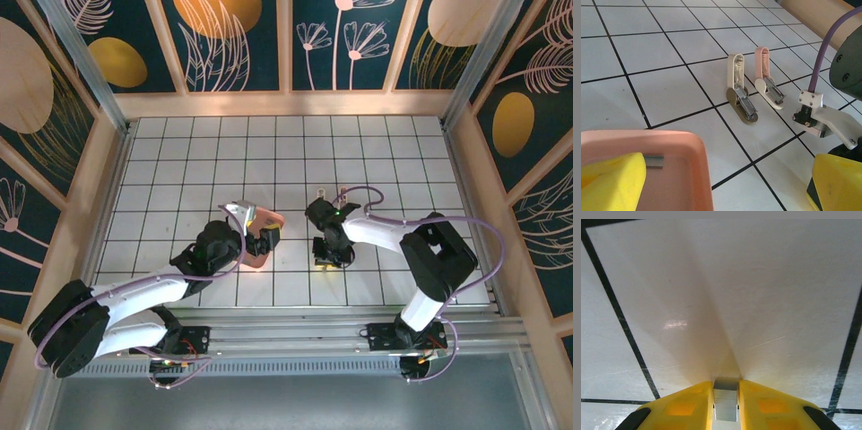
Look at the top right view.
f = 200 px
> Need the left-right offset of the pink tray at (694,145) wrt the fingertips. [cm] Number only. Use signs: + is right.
-4
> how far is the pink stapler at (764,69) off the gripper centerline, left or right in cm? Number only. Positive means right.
7
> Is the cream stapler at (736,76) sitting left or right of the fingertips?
right
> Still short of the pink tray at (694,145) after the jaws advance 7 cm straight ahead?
yes
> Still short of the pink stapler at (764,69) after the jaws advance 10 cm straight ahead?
yes
